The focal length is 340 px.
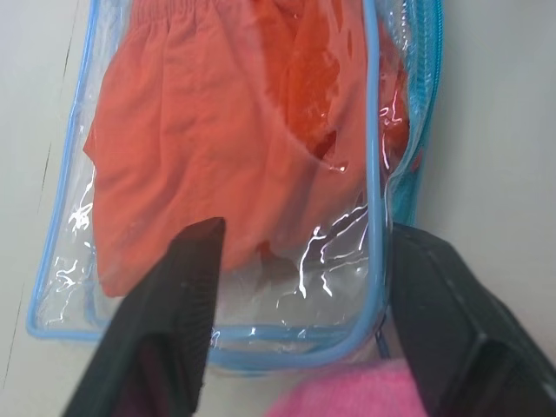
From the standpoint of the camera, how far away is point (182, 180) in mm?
140

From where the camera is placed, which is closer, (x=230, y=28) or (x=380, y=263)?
(x=380, y=263)

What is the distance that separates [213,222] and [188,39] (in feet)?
0.32

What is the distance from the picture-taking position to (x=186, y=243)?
8.1 centimetres

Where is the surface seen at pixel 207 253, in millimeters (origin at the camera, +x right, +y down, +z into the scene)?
(-17, 10, 81)

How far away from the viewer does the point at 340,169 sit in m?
0.11

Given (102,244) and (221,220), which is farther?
(102,244)

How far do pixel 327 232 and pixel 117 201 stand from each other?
98mm

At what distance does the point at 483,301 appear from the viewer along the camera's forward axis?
63 mm

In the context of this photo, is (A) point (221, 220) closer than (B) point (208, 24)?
Yes

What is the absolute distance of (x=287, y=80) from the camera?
122mm

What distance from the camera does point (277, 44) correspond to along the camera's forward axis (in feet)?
0.43

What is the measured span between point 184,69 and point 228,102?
0.03 meters

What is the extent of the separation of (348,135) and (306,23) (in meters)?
0.05

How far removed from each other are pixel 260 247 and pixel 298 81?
0.06m

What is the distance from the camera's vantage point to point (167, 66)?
150 millimetres

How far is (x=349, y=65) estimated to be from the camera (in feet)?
0.36

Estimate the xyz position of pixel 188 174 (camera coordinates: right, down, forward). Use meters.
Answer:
(-0.036, -0.014, 0.139)

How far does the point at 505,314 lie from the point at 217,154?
0.343 ft

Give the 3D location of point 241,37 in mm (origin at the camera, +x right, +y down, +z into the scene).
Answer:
(-14, -70, 138)

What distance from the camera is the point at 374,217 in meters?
0.10
